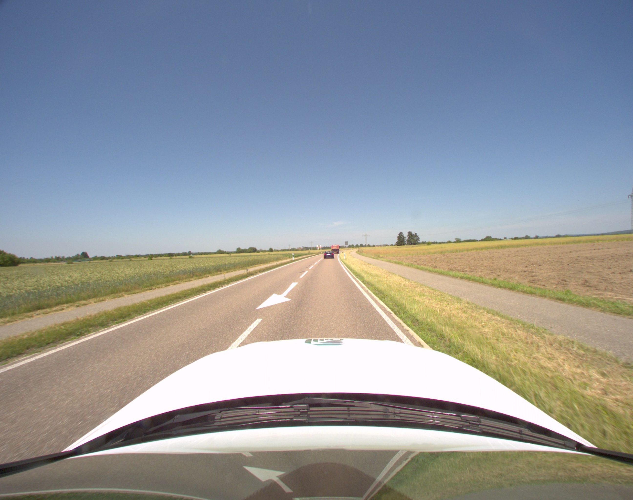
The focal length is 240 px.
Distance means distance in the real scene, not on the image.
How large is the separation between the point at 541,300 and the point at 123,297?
57.5 ft

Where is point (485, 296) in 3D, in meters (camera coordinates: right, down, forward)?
(5.84, 1.69, 8.38)

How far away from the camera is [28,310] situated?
8981 millimetres

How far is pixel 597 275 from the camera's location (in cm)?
1233

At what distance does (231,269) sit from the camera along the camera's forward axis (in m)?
27.5

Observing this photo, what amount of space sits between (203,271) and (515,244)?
62.5 meters

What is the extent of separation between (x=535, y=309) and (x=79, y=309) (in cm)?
1581

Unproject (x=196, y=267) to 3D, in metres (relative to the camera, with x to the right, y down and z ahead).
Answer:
(-10.89, 1.65, 20.77)

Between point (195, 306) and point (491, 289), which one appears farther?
point (491, 289)

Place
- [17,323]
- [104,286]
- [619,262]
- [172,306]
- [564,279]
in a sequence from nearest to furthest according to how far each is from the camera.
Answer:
[172,306] < [17,323] < [564,279] < [104,286] < [619,262]

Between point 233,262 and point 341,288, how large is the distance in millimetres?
22863

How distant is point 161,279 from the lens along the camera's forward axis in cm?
1615

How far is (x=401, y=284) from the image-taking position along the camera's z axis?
34.5 ft

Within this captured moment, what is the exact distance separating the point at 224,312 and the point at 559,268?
20360mm

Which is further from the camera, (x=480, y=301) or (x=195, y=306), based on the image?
(x=480, y=301)

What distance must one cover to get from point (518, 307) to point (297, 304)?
637cm

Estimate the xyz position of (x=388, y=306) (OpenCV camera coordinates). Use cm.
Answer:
(183, 153, 641)

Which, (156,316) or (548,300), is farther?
(548,300)

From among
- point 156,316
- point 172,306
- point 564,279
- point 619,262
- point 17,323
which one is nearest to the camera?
point 156,316

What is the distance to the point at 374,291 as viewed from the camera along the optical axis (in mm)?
8574

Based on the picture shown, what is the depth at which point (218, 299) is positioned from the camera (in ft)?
24.7

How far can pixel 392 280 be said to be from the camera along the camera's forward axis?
1138 cm

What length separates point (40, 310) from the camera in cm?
909
